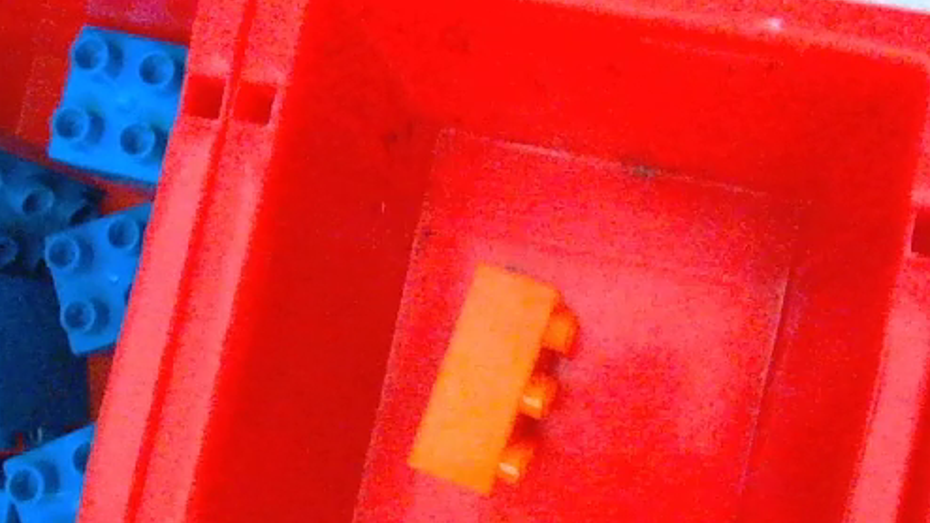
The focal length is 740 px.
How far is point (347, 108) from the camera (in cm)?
14.3
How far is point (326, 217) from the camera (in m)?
0.145
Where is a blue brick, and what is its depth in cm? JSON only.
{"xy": [115, 117], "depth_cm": 16.6}
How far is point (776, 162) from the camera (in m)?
0.164
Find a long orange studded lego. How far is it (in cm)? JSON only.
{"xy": [492, 380], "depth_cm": 16.0}
